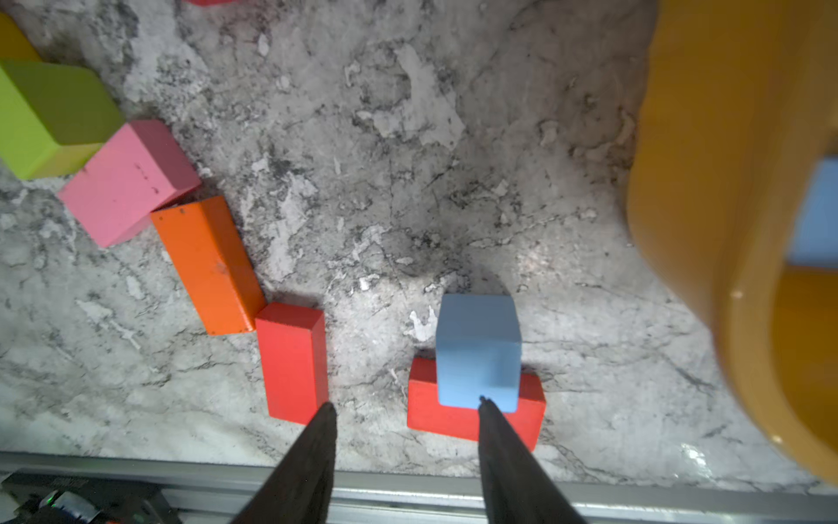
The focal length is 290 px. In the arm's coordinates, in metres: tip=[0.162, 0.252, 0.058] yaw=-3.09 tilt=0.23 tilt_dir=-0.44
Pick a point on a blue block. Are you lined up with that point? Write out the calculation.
Blue block: pixel (478, 333)
Where the gripper would land: (431, 332)
Error right in the image: about 0.020 m
Error up in the image: about 0.020 m
Image right, in the arm's axes = (cos(yaw), sin(yaw)) = (cos(-3.09), sin(-3.09)) = (-0.999, -0.052)
Image up, in the arm's axes = (-sin(yaw), cos(yaw)) = (0.052, -0.999)
Move = error right * image right + error up * image up = 0.020 * (-0.999, -0.052) + 0.020 * (0.052, -0.999) = (-0.019, -0.021) m
Goal = tip + move = (0.162, 0.252) + (-0.019, -0.021) = (0.143, 0.231) m
Distance to move = sqrt((-0.019)^2 + (-0.021)^2) = 0.028 m
Lined up (within 0.02 m)? 0.028 >= 0.02, so no
